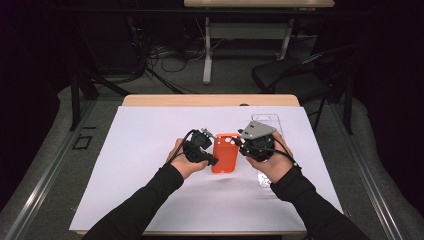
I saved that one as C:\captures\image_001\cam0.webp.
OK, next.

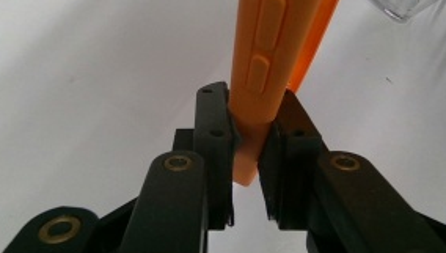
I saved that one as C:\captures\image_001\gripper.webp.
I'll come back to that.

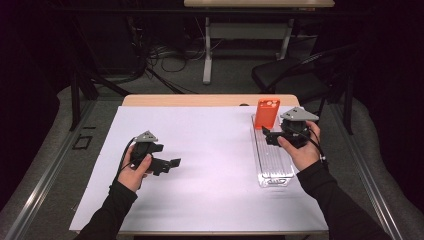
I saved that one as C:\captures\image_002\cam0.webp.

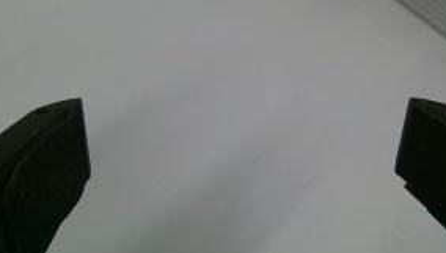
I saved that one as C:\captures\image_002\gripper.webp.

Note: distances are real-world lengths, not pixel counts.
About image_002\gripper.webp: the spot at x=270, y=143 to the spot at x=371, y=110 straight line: 3 inches
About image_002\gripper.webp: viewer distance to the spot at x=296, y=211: 8 inches
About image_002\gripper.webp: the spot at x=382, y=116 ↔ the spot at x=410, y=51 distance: 3 inches
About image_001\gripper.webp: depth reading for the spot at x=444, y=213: 8 inches
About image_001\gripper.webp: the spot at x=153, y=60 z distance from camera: 7 inches
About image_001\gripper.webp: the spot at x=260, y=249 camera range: 7 inches
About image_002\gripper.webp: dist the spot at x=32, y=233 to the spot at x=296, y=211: 6 inches
